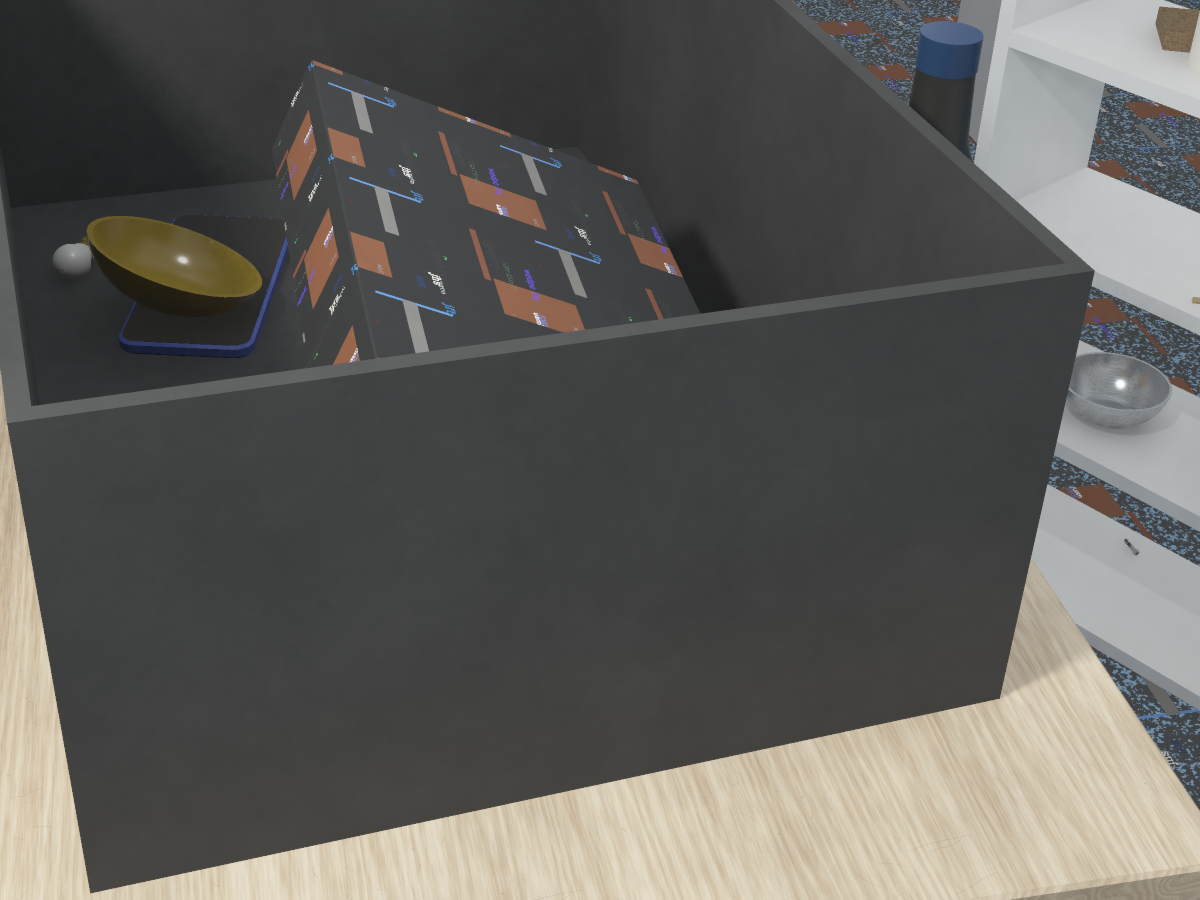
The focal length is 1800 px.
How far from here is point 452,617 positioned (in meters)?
0.682

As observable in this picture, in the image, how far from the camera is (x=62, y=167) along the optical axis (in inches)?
45.47

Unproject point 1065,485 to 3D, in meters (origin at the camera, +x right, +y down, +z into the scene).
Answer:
(0.617, 0.047, 2.386)

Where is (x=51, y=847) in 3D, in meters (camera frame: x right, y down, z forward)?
(-0.219, 0.159, 0.719)

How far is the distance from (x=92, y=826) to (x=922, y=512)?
0.347 m

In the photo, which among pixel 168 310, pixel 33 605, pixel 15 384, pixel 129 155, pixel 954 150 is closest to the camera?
pixel 15 384

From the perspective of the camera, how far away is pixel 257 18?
114.2 centimetres

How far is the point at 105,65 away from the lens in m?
1.127

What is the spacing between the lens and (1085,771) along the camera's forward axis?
0.778 metres

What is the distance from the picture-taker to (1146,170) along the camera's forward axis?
319.9 cm

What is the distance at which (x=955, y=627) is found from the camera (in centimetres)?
77.7

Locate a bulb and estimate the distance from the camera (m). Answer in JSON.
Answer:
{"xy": [72, 260], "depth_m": 1.069}

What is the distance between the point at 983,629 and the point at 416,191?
32.8 cm

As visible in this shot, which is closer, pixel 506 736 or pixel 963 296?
pixel 963 296

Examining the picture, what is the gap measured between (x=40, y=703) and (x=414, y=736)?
18.8 centimetres

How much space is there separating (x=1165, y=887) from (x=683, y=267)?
49.9 cm

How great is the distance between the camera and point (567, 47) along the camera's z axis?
4.011ft

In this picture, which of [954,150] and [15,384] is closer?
[15,384]
